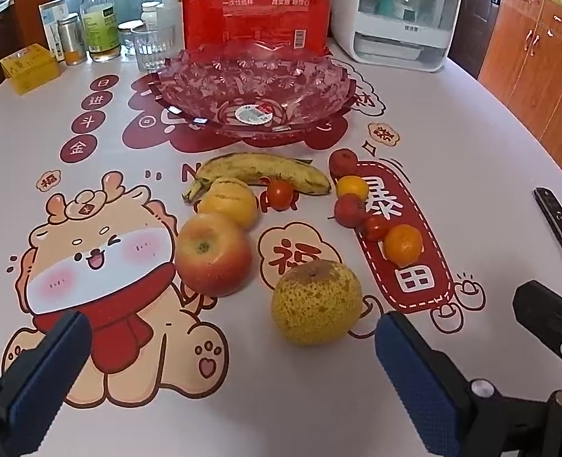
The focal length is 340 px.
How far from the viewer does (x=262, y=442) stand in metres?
0.222

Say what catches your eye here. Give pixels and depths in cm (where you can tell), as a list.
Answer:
- empty clear glass bowl (254, 94)
- white appliance (399, 1): 55.4 cm
- yellow box (29, 67): 48.7 cm
- yellow-orange fruit (229, 202): 30.5 cm
- red apple (214, 254): 26.5 cm
- spotted banana (260, 172): 36.5 cm

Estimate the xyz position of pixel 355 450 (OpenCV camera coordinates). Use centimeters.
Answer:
(6.5, 17.2, 22.3)

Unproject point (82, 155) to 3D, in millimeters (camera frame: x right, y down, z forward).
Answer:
(-263, -97, 395)

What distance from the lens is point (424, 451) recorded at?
22.4 cm

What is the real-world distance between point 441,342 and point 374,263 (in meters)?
0.106

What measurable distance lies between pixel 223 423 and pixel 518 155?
2.071ft

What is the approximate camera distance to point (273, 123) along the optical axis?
0.471 m

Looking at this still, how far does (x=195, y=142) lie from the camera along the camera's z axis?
430 millimetres

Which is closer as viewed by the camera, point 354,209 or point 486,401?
point 486,401

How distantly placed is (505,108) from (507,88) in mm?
1605

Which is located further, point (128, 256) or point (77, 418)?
point (128, 256)

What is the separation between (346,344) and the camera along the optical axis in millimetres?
282

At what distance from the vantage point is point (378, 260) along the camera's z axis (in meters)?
0.340

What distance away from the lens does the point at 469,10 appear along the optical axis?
92.11 inches

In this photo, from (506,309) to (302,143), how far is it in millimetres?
330

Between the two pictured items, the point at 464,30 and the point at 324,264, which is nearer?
the point at 324,264

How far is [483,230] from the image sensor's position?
387 millimetres
